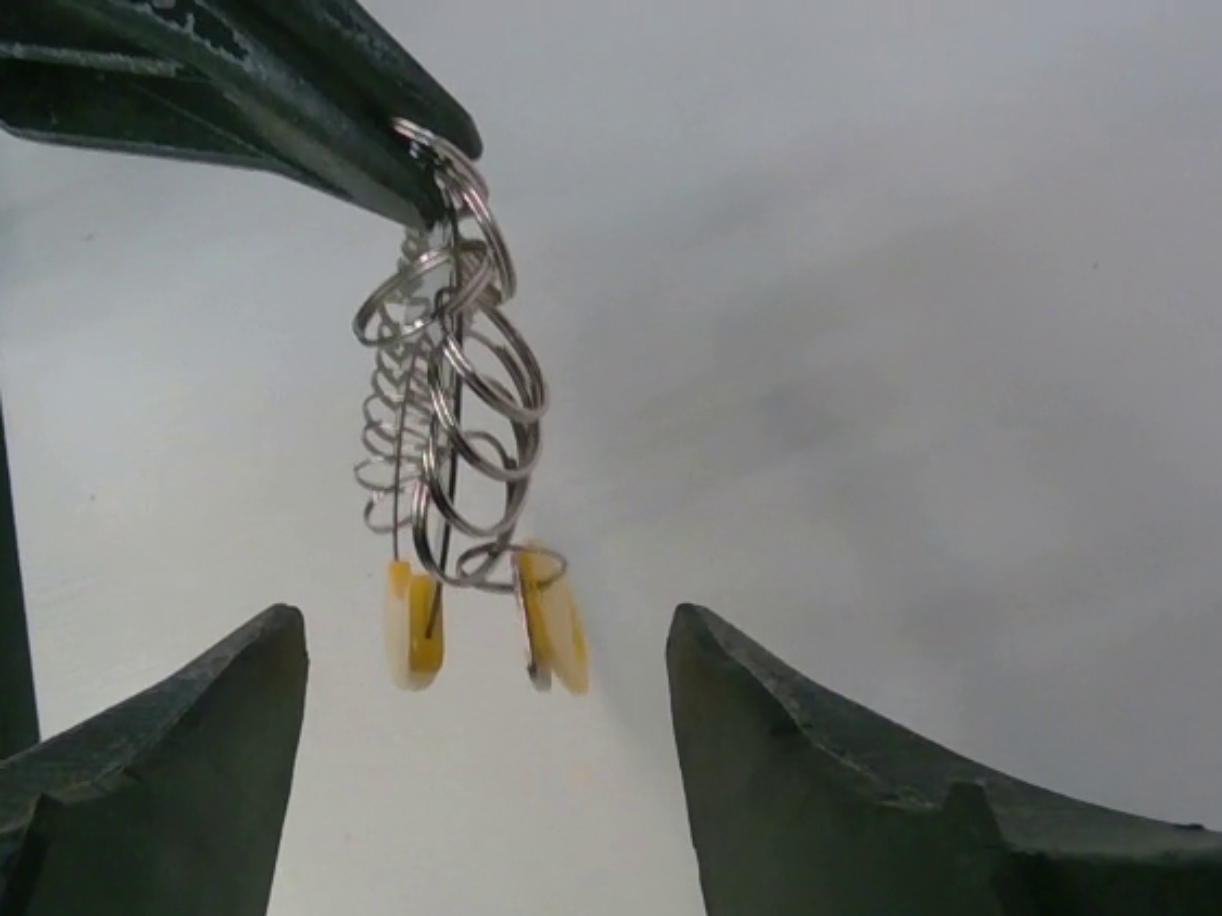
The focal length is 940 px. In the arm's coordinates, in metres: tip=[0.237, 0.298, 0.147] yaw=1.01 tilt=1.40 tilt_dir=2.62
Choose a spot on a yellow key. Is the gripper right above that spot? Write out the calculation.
Yellow key: at (554, 628)
Spot straight below the gripper: (573, 813)
Gap right in the image ≈ -0.004 m
Gap up in the image ≈ 0.059 m
Image right, in the arm's axes = (cos(yaw), sin(yaw)) = (cos(1.01), sin(1.01)) = (0.532, 0.847)
Image up, in the arm's axes = (-sin(yaw), cos(yaw)) = (-0.847, 0.532)
Move = gap right × image right + gap up × image up = -0.004 × (0.532, 0.847) + 0.059 × (-0.847, 0.532) = (-0.052, 0.028) m
Goal = tip + move = (0.237, 0.298) + (-0.052, 0.028) = (0.185, 0.326) m
Distance to move = √((-0.052)² + 0.028²) = 0.059 m
Lined up (within 0.02 m)? 0.059 ≥ 0.02, so no
